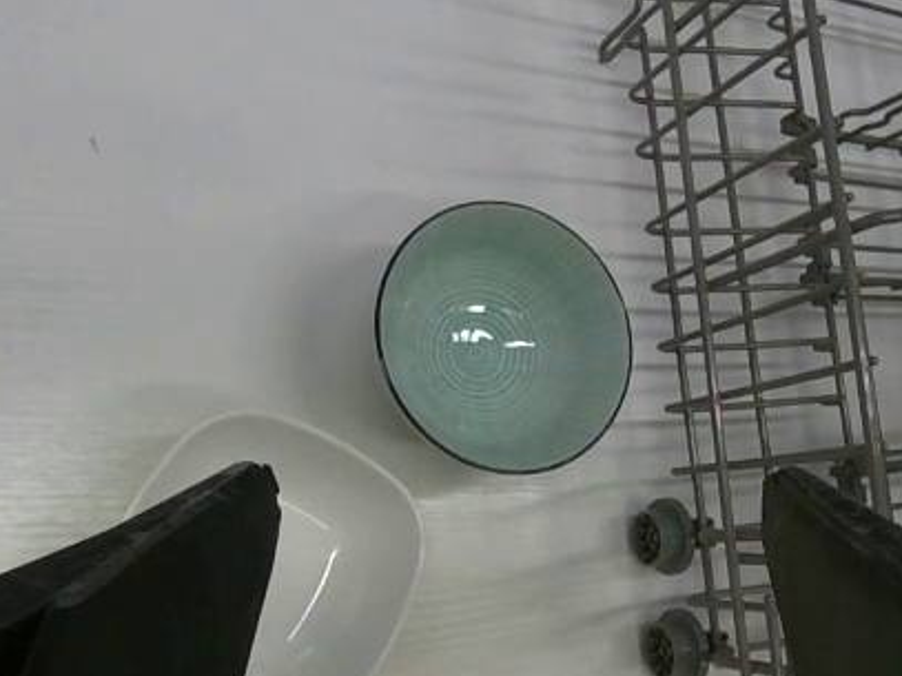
Lining my fingers up with the teal bowl seen at x=501, y=318 takes a sideways move of 0.018 m to the left.
In camera coordinates, the teal bowl seen at x=501, y=318 has a depth of 0.389 m.
